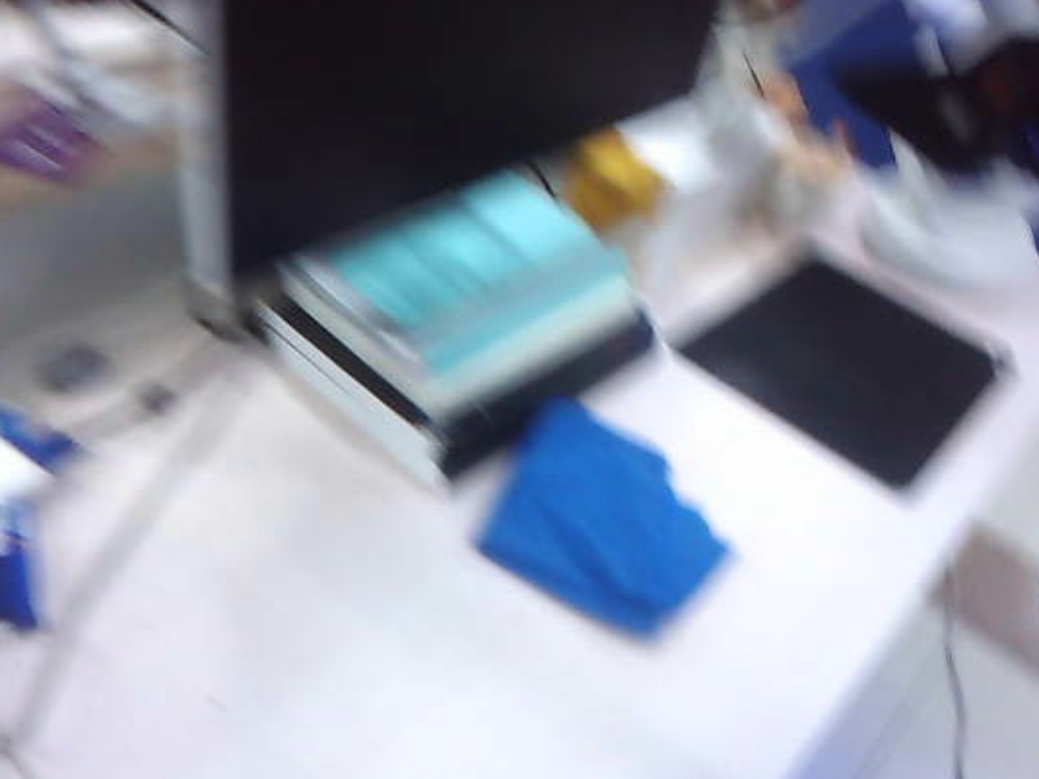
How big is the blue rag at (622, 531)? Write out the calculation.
Actual size: about 16.8 cm
Edge pixels: (515, 470), (704, 578)
Apparent size = sqrt((704 - 515)^2 + (578 - 470)^2) = 218 px
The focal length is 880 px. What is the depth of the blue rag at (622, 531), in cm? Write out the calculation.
Distance from the camera = focal length * actual size / apparent size = 880 * 16.8 / 218 = 67.8 cm
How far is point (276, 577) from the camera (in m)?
0.616
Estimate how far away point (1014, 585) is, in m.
1.813
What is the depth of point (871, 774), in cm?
145.9
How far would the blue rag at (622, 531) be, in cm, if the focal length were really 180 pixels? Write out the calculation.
Distance from the camera = focal length * actual size / apparent size = 180 * 16.8 / 218 = 13.9 cm
